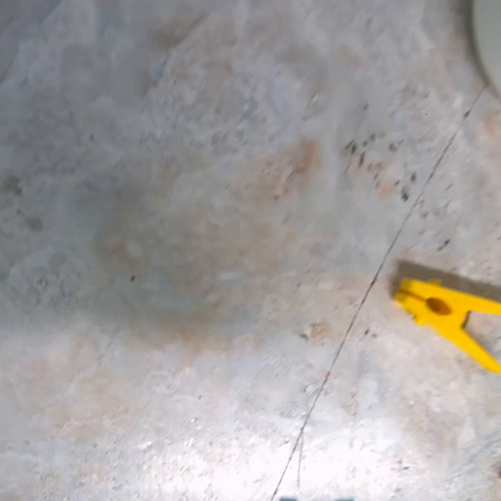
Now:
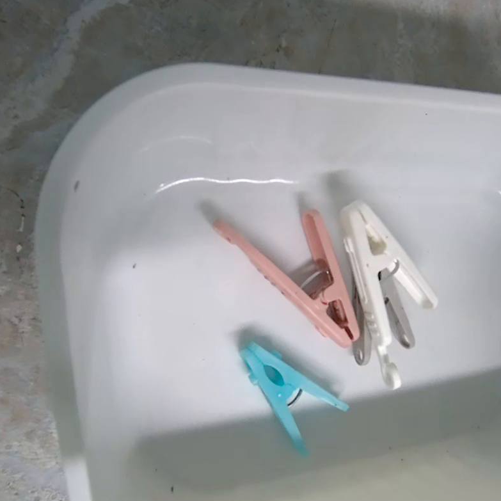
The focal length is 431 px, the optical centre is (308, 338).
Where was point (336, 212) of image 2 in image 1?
out of view
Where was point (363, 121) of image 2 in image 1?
out of view
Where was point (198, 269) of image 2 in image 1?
out of view
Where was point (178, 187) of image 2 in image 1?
out of view
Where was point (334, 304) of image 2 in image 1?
out of view
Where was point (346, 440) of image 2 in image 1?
out of view
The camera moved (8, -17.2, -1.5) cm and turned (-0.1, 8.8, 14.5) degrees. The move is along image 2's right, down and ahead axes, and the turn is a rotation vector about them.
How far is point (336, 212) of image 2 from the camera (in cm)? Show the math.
In image 1: out of view, so can't triangulate
Depth ≈ 20.3 cm
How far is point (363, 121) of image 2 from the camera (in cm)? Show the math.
In image 1: out of view, so can't triangulate
Depth ≈ 15.5 cm
